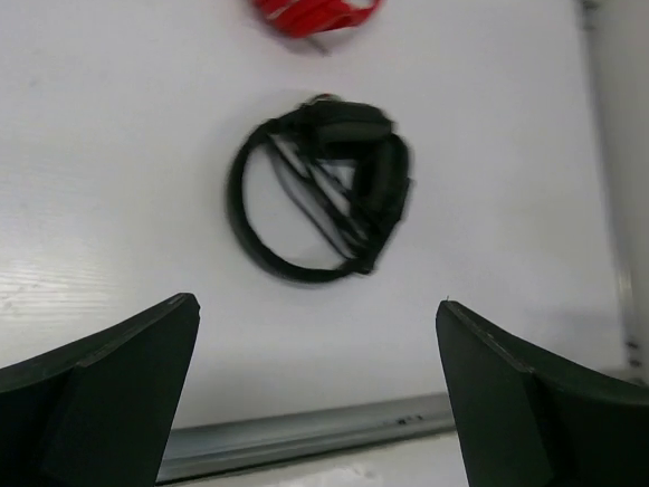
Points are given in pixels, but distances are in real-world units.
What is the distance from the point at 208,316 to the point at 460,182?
358 millimetres

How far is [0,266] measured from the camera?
1.024ft

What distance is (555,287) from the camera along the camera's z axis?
61.9cm

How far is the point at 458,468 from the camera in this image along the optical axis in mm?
469

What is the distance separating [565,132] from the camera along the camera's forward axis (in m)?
0.706

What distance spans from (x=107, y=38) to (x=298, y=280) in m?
0.263

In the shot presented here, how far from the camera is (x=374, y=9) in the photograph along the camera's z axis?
49.1 centimetres

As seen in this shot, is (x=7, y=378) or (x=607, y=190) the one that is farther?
(x=607, y=190)

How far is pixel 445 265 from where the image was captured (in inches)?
20.50

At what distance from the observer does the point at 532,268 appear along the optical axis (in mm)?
601

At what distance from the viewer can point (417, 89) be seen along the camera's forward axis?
1.806 feet

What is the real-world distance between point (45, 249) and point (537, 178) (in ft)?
2.035

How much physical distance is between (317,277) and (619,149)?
73.6cm

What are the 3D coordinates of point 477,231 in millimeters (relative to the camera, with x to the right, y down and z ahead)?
(196, -15, 559)

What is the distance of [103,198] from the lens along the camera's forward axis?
35.3cm

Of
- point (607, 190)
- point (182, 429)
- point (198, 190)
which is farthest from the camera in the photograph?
point (607, 190)

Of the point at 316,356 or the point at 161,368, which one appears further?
the point at 316,356

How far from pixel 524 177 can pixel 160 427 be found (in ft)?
2.053

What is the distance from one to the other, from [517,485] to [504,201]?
22.21 inches

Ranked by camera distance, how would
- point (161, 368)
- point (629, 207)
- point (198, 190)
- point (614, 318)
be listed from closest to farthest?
point (161, 368) → point (198, 190) → point (614, 318) → point (629, 207)

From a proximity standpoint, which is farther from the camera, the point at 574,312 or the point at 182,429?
the point at 574,312

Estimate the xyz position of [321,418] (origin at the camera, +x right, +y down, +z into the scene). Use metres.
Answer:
(-0.003, 0.165, 0.410)

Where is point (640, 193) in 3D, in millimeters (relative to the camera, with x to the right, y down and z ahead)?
(572, -90, 778)
